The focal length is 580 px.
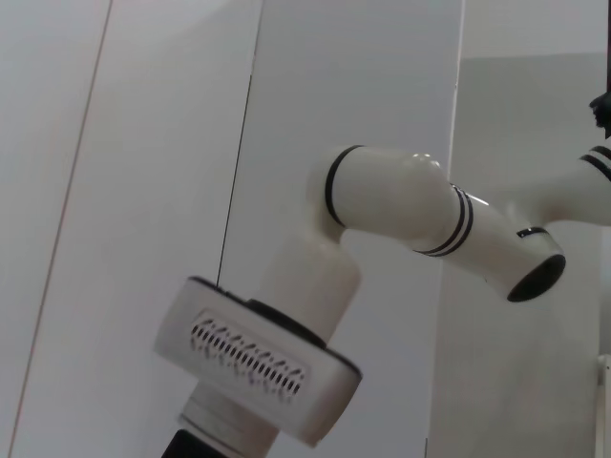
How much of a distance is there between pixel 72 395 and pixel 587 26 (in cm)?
198.9

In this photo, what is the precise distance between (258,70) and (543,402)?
4.275ft

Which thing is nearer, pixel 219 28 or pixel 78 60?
pixel 78 60

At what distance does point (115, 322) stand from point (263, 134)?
0.474 meters

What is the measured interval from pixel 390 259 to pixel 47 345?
1.849 feet

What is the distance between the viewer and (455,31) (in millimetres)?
1089

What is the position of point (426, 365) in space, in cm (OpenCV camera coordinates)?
(20.9, 22.2, 96.3)

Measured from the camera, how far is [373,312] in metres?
0.996

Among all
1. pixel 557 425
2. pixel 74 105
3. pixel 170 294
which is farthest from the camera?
pixel 557 425

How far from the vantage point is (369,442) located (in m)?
0.947

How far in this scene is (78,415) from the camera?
29.49 inches

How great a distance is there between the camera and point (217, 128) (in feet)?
3.417

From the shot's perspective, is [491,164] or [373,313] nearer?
[373,313]

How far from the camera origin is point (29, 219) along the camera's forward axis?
665 millimetres

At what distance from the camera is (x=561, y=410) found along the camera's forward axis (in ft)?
5.677

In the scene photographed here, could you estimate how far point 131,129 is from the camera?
2.715 feet

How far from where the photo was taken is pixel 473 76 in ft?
6.696

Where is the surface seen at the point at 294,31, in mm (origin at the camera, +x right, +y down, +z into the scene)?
(-9, -395, 1153)

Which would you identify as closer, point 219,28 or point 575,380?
point 219,28

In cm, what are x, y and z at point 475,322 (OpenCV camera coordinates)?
(55.3, 28.4, 183.1)

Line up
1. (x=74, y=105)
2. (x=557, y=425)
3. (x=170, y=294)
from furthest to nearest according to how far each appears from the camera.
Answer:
(x=557, y=425)
(x=170, y=294)
(x=74, y=105)

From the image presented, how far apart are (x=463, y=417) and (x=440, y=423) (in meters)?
0.072

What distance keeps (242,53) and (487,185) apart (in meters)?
1.114
